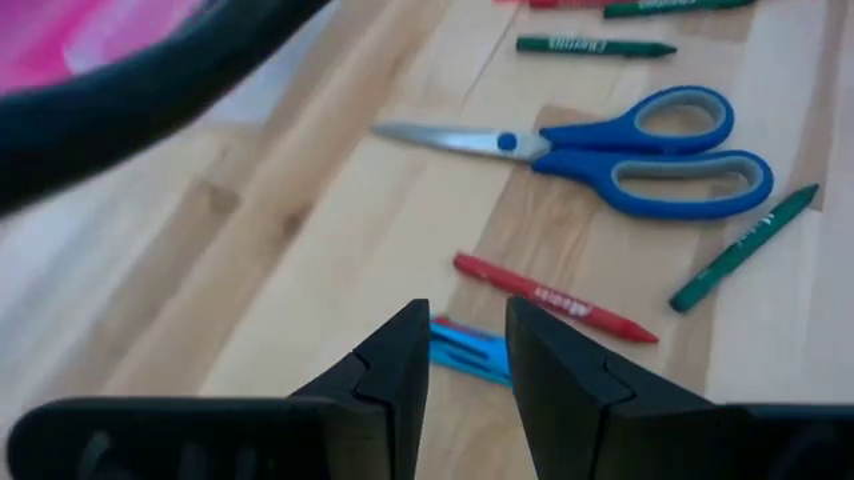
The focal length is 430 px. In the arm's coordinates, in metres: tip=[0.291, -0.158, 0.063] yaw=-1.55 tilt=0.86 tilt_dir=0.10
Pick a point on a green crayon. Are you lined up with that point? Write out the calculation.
Green crayon: at (763, 231)
Going straight down, the gripper lands at: (472, 379)
Gap right in the image ≈ 0.125 m
Gap up in the image ≈ 0.054 m
Image right, in the arm's axes = (cos(yaw), sin(yaw)) = (cos(-1.55), sin(-1.55)) = (0.021, -1.000)
Image up, in the arm's axes = (-sin(yaw), cos(yaw)) = (1.000, 0.021)
Move = gap right × image right + gap up × image up = 0.125 × (0.021, -1.000) + 0.054 × (1.000, 0.021) = (0.057, -0.124) m
Target = tip + move = (0.291, -0.158) + (0.057, -0.124) = (0.348, -0.282) m
Length of the move = √(0.057² + (-0.124)²) = 0.136 m
Lined up (within 0.02 m)? 0.136 ≥ 0.02, so no
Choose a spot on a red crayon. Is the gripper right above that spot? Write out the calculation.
Red crayon: at (601, 319)
Going straight down, the gripper lands at: (472, 379)
Gap right in the image ≈ 0.053 m
Gap up in the image ≈ 0.021 m
Image right, in the arm's axes = (cos(yaw), sin(yaw)) = (cos(-1.55), sin(-1.55)) = (0.021, -1.000)
Image up, in the arm's axes = (-sin(yaw), cos(yaw)) = (1.000, 0.021)
Move = gap right × image right + gap up × image up = 0.053 × (0.021, -1.000) + 0.021 × (1.000, 0.021) = (0.022, -0.053) m
Target = tip + move = (0.291, -0.158) + (0.022, -0.053) = (0.313, -0.211) m
Length of the move = √(0.022² + (-0.053)²) = 0.057 m
Lined up (within 0.02 m)? 0.057 ≥ 0.02, so no
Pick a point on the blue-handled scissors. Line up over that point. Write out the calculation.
Blue-handled scissors: at (603, 152)
Going straight down, the gripper lands at: (472, 379)
Gap right in the image ≈ 0.070 m
Gap up in the image ≈ 0.106 m
Image right, in the arm's axes = (cos(yaw), sin(yaw)) = (cos(-1.55), sin(-1.55)) = (0.021, -1.000)
Image up, in the arm's axes = (-sin(yaw), cos(yaw)) = (1.000, 0.021)
Move = gap right × image right + gap up × image up = 0.070 × (0.021, -1.000) + 0.106 × (1.000, 0.021) = (0.107, -0.068) m
Target = tip + move = (0.291, -0.158) + (0.107, -0.068) = (0.398, -0.226) m
Length of the move = √(0.107² + (-0.068)²) = 0.127 m
Lined up before the move (within 0.02 m)? 0.127 ≥ 0.02, so no
